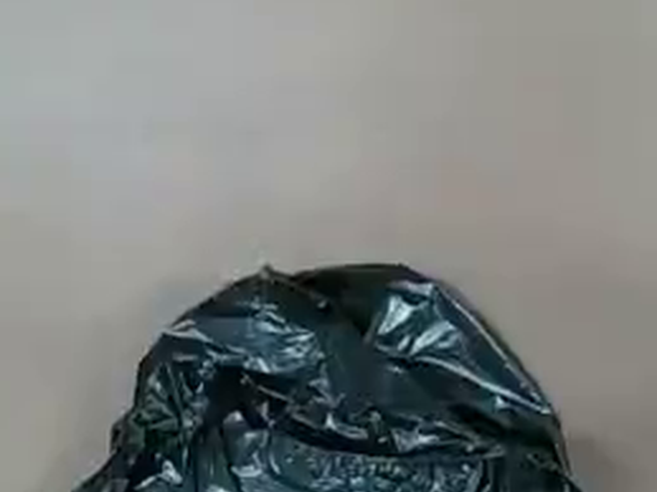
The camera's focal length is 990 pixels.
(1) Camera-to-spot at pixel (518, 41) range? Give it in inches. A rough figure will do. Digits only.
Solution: 24
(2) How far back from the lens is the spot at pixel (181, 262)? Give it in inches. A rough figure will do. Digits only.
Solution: 25
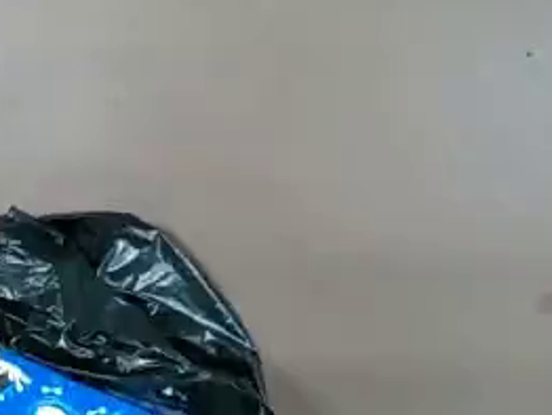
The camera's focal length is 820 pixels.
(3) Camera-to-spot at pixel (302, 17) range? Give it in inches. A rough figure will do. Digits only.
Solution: 24
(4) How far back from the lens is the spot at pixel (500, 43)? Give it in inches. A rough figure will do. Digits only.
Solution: 25
